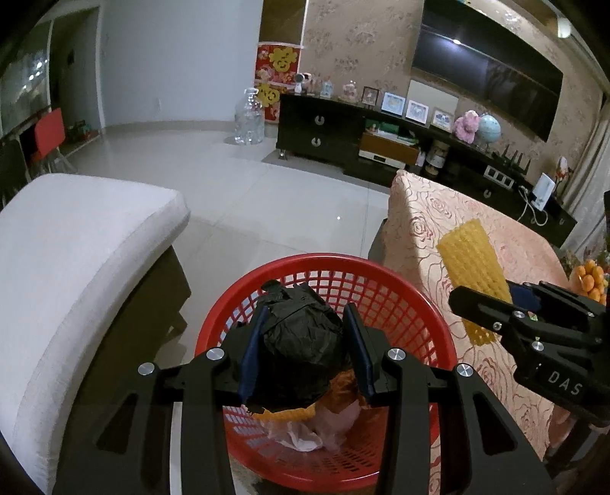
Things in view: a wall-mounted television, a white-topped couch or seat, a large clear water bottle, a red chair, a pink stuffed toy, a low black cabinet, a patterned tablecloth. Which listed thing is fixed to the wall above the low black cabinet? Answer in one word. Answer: Television
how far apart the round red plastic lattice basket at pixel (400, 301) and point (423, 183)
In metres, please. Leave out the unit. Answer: 0.464
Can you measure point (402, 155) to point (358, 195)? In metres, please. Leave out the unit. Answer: 0.401
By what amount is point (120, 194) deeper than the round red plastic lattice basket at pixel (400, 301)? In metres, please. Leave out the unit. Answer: 0.104
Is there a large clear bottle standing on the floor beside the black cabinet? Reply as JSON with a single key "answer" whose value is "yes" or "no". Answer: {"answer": "yes"}
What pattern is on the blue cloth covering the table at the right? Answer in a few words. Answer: The cloth is pinkish, with roses
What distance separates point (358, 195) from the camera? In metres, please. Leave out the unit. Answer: 1.228
